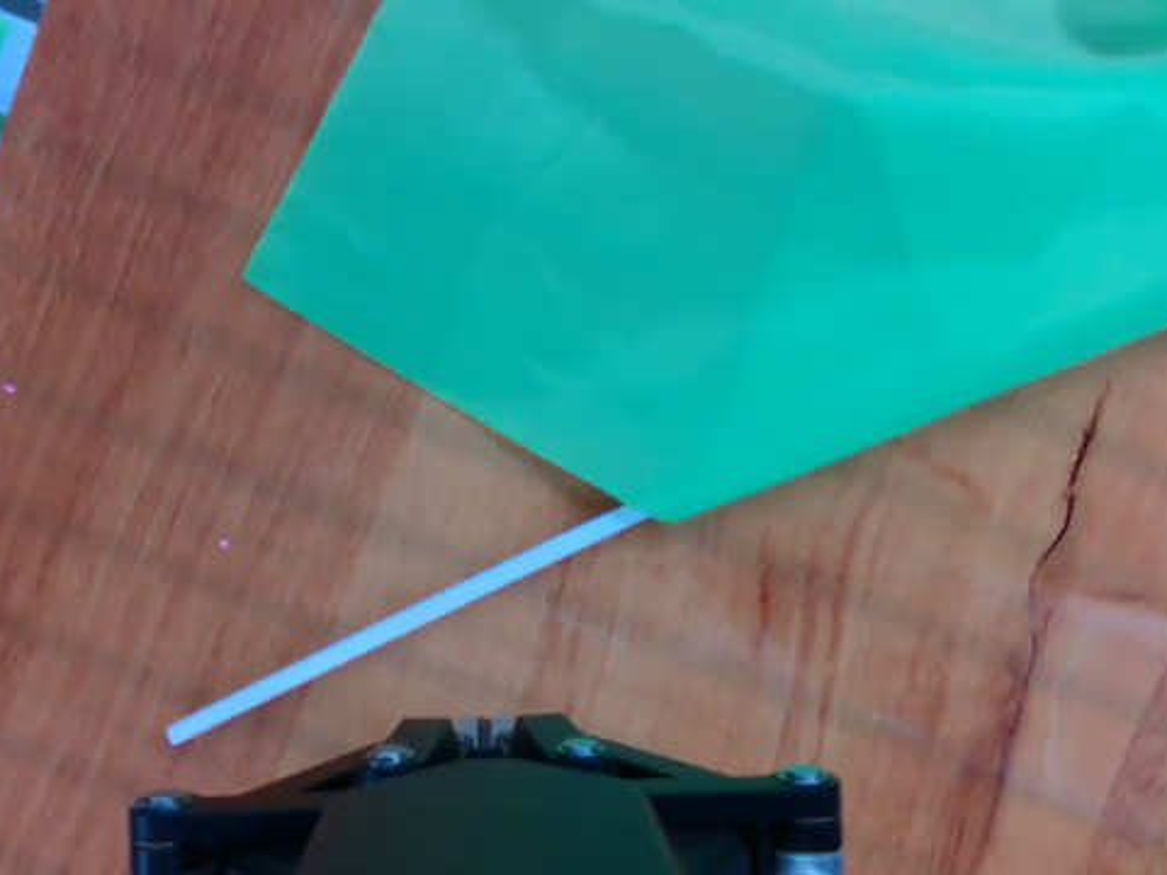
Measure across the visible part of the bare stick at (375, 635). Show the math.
Physical size: about 17.9 cm
Edges: (169, 736), (635, 510)
Apparent size = sqrt((635 - 169)^2 + (736 - 510)^2) = 518 px
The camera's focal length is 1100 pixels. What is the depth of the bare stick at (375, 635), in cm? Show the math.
Depth = focal length * physical size / apparent size = 1100 * 17.9 / 518 = 38.0 cm
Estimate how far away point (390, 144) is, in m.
0.369
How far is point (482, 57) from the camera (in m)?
0.366
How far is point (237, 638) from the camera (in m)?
0.386
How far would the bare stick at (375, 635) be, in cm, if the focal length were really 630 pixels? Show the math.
Depth = focal length * physical size / apparent size = 630 * 17.9 / 518 = 21.8 cm
